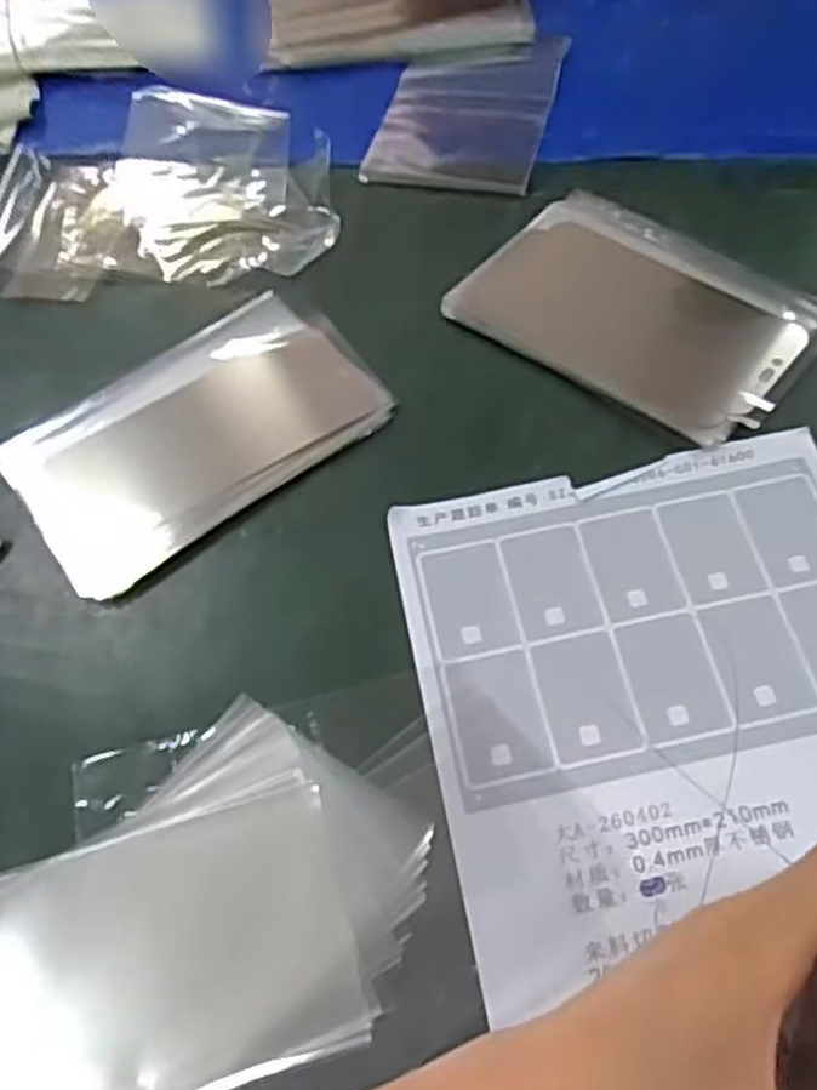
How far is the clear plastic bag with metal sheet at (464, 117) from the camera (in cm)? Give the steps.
Edges: (360, 180), (568, 41)
Physical size ≈ 15.7 cm
Apparent size = sqrt((568 - 360)^2 + (180 - 41)^2) = 250 px
Focal length ≈ 890 px
Depth = focal length * physical size / apparent size = 890 * 15.7 / 250 = 55.9 cm
